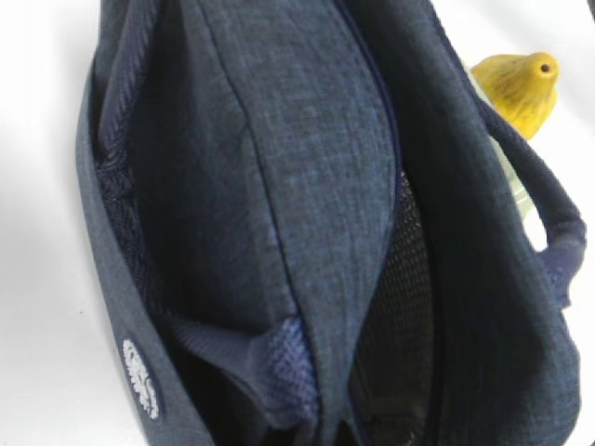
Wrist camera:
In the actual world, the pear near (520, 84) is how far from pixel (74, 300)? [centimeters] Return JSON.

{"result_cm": 32.4}

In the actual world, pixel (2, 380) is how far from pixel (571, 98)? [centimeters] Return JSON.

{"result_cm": 51.6}

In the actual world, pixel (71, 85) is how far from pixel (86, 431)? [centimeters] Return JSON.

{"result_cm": 22.8}

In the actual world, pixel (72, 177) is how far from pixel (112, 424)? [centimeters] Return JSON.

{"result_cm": 15.9}

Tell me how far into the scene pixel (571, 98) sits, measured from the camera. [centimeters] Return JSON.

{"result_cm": 44.6}

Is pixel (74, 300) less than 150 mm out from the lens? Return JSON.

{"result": false}

